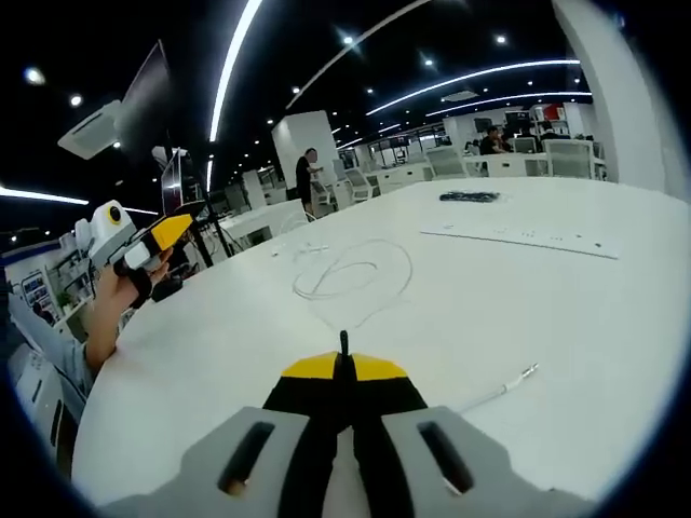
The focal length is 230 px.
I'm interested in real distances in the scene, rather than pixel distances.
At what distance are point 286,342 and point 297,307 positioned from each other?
60 millimetres

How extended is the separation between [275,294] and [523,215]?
42.7 centimetres

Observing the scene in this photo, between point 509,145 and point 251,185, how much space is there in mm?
6161

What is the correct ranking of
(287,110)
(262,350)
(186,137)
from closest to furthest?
(262,350) < (186,137) < (287,110)

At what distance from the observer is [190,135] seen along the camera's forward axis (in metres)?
3.31

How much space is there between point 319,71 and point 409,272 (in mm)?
4011

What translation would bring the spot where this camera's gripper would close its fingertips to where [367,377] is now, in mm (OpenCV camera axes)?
(-1, -3, -38)

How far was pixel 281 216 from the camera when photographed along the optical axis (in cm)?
205.5

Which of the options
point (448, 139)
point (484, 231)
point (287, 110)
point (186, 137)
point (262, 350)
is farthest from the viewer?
point (448, 139)

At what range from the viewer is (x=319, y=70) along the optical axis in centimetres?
280.7

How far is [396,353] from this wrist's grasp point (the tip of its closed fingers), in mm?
37

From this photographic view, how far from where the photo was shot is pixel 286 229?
2100mm

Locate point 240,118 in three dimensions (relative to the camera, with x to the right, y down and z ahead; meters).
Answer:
(-2.133, -2.840, 3.678)

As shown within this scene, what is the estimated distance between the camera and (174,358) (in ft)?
0.64

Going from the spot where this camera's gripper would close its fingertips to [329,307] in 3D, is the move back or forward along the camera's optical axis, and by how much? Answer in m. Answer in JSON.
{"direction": "forward", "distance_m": 0.105}

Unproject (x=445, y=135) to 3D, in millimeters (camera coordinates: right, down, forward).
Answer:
(2620, -3167, 4918)

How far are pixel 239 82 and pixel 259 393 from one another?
159.40 inches

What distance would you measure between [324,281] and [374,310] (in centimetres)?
10.5

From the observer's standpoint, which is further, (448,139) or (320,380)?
(448,139)

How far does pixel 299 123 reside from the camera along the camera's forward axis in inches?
168.00

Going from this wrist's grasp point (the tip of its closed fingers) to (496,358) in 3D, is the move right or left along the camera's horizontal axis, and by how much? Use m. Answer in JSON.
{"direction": "right", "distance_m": 0.087}

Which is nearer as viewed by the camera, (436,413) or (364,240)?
(436,413)

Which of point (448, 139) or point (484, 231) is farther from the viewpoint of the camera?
point (448, 139)

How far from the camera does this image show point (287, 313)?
0.24 m

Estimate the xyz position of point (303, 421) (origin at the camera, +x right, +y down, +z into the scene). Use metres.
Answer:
(-0.014, 0.055, 0.061)

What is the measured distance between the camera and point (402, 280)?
0.24 meters

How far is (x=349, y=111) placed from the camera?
489.8 centimetres
